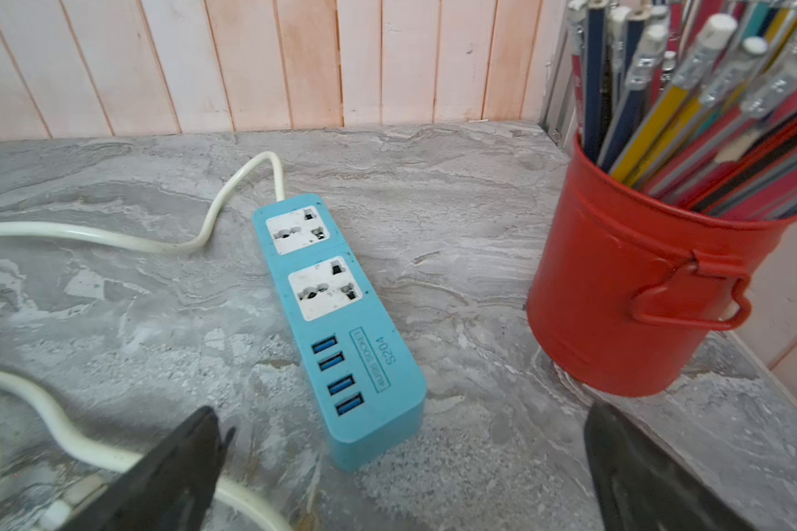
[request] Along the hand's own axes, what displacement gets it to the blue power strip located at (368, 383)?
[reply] left: 0.8 inches, down: 2.4 inches and forward: 2.6 inches
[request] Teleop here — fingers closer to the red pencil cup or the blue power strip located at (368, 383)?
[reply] the blue power strip
